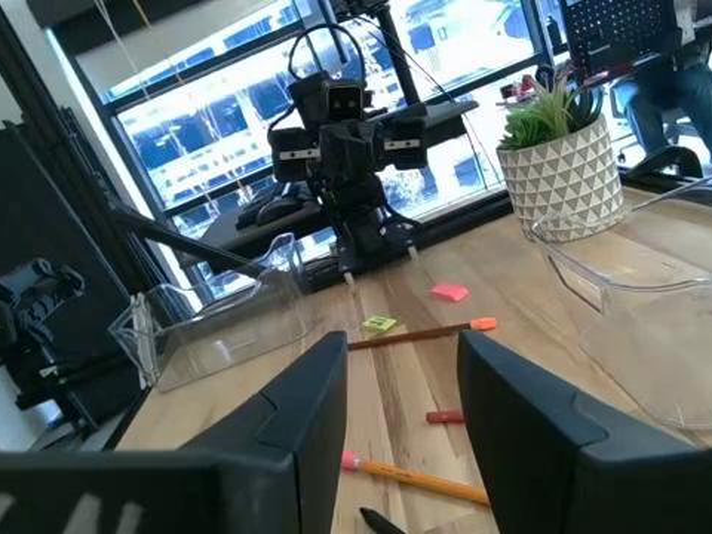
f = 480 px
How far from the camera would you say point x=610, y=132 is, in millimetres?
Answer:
It's roughly 567 millimetres from the lens.
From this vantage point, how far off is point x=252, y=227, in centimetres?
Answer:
117.4 centimetres, roughly.
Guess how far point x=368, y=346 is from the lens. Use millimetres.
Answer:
541 millimetres from the camera.
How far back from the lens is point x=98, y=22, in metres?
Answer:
Somewhere near 2.874 metres.
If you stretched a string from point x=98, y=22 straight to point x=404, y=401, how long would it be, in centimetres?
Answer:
~331.0 centimetres
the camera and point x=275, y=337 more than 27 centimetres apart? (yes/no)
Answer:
yes
